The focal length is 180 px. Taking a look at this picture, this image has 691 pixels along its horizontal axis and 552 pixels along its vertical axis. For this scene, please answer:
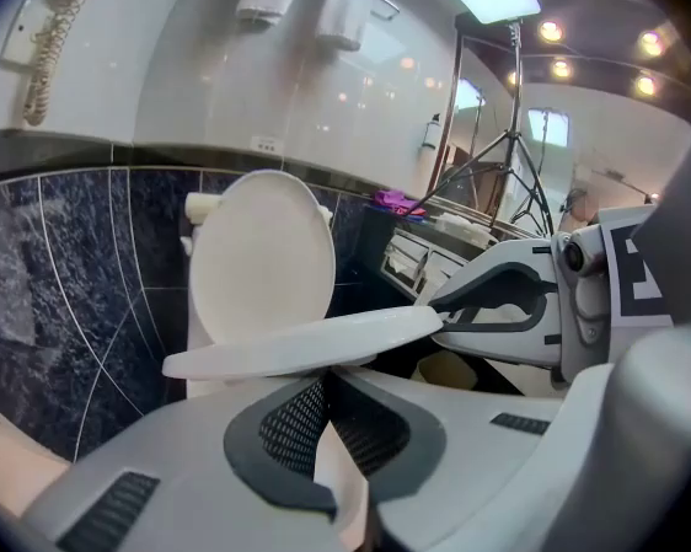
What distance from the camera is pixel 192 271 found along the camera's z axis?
0.315m

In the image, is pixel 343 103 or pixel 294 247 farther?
pixel 343 103

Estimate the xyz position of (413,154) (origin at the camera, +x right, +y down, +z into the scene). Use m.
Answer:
(0.311, -0.534, 0.715)

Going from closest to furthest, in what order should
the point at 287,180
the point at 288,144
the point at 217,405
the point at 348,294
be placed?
the point at 217,405, the point at 287,180, the point at 288,144, the point at 348,294

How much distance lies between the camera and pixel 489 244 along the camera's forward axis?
0.678m

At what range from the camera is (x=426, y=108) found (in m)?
0.625

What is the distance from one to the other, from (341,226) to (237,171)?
1.381 ft

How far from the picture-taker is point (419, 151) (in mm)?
724

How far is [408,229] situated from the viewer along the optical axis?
1.845 feet

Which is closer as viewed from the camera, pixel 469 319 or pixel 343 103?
pixel 469 319

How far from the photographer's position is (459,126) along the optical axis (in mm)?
748

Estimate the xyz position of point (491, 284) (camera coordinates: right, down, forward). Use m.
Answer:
(0.121, 0.008, 0.135)

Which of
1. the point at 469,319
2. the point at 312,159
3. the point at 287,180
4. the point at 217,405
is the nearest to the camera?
the point at 217,405

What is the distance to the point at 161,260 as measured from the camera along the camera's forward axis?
0.439 meters

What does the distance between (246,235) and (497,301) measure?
44.0 cm

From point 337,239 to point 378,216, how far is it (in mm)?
184

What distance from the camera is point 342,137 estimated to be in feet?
1.797

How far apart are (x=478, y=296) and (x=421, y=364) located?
0.684 meters

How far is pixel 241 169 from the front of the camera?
0.451 meters

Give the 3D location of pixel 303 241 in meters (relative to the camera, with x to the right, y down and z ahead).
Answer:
(-0.105, -0.086, 0.446)

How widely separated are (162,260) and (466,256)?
0.891 metres

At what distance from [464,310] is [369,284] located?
564 millimetres
